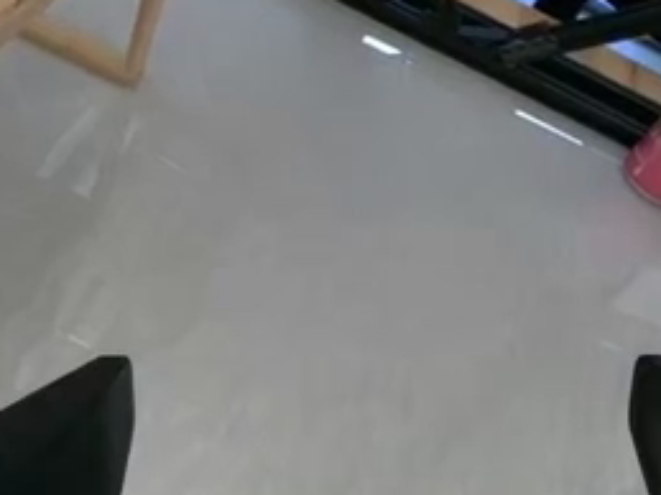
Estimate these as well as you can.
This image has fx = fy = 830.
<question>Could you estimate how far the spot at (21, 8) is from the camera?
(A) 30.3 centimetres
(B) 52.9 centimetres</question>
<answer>A</answer>
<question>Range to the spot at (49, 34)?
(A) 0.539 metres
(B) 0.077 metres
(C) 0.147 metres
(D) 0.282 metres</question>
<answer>A</answer>
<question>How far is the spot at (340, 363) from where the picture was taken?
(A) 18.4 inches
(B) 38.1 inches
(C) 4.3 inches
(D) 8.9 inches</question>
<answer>A</answer>
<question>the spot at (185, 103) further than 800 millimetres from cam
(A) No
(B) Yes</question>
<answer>A</answer>
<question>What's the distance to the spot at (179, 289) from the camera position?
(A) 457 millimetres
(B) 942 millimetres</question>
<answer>A</answer>
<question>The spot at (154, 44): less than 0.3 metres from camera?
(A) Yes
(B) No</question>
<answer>B</answer>
